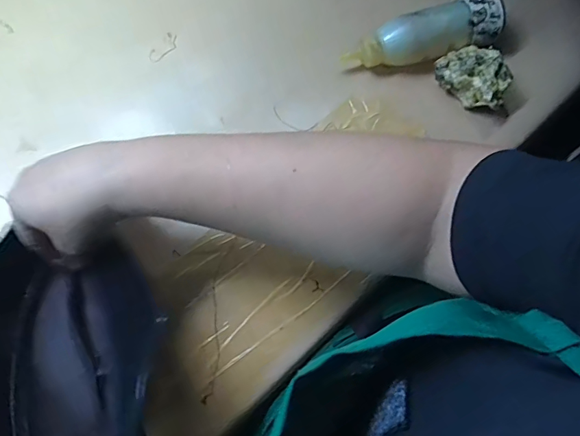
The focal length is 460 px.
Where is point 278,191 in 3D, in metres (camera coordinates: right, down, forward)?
(-0.006, -0.014, 0.249)

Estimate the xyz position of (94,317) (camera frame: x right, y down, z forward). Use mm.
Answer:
(-140, 71, 333)

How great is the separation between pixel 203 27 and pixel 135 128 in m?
0.111

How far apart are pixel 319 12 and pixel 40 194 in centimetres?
28.7

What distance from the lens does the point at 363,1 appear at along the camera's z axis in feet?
1.434

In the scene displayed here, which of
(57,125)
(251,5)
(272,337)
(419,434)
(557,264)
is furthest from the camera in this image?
(251,5)

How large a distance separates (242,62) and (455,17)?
0.612 feet

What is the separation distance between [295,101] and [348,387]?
262 mm

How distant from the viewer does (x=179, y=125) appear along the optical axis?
390mm

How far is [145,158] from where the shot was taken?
258 mm

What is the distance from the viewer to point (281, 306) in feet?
1.149

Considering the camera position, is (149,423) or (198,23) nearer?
(149,423)

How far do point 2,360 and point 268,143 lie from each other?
0.671 ft

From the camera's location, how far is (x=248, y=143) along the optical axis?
0.261 meters

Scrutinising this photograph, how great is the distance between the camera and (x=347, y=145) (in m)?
0.252

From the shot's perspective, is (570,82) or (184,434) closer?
(184,434)

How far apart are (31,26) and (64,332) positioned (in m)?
0.265

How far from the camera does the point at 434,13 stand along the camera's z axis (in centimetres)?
38.9

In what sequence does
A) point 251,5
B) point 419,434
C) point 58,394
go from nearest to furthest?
point 419,434
point 58,394
point 251,5

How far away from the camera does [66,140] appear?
14.92 inches

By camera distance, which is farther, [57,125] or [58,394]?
[57,125]

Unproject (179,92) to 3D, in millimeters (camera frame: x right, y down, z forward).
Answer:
(-95, -108, 399)

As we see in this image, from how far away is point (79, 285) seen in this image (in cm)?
33.9
